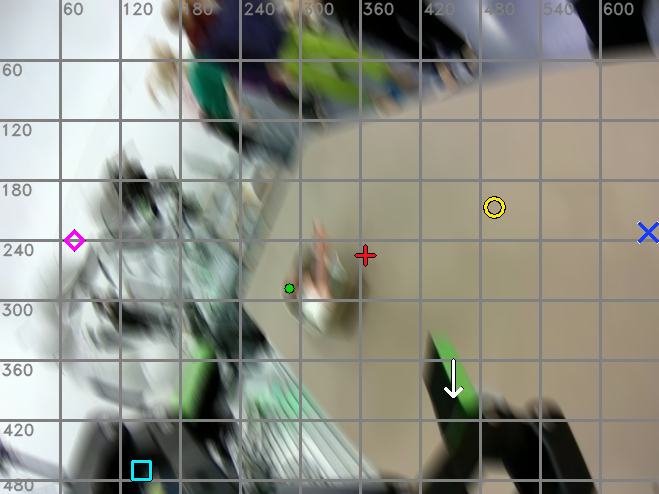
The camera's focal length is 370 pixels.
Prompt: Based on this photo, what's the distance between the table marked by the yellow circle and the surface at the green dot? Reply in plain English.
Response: Taking depth into account, the table marked by the yellow circle and the surface at the green dot are 44.5 cm apart.

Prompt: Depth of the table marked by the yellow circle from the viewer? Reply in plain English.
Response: Seen from the camera, the table marked by the yellow circle lies at a depth of 43.5 cm.

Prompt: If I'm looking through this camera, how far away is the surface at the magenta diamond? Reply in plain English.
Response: Measured from the camera, the surface at the magenta diamond is 350.4 cm away.

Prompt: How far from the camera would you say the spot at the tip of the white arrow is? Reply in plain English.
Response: The distance between the lens and the spot at the tip of the white arrow is 11.6 cm.

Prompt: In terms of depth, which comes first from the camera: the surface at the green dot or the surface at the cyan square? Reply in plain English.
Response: Checking the surface at the green dot against the surface at the cyan square, the one with less depth is the surface at the cyan square.

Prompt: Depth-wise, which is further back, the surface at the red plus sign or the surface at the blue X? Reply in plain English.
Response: Given the surface at the red plus sign and the surface at the blue X, the farther one from the lens is the surface at the red plus sign.

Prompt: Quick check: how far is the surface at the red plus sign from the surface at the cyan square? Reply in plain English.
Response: Between the surface at the red plus sign and the surface at the cyan square, the distance is 57.0 cm.

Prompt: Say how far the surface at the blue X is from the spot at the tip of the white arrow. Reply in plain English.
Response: Measured in 3D, the distance from the surface at the blue X to the spot at the tip of the white arrow is 29.1 cm.

